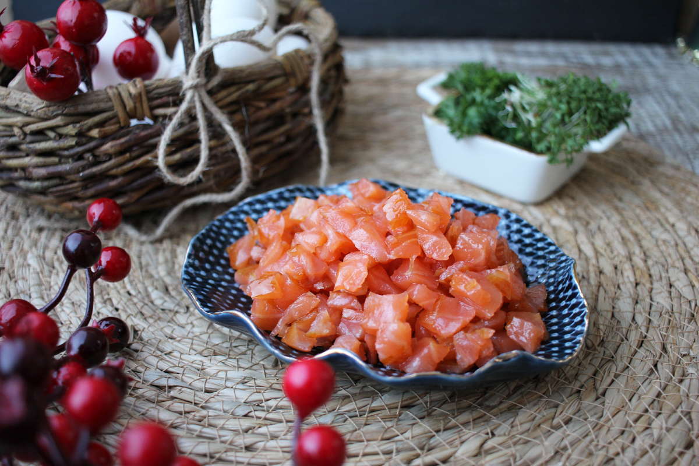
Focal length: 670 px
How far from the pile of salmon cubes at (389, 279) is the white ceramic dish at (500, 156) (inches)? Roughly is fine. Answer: 5
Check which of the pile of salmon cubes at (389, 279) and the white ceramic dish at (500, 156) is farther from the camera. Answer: white ceramic dish
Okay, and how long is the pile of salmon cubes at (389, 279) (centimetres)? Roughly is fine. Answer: 14
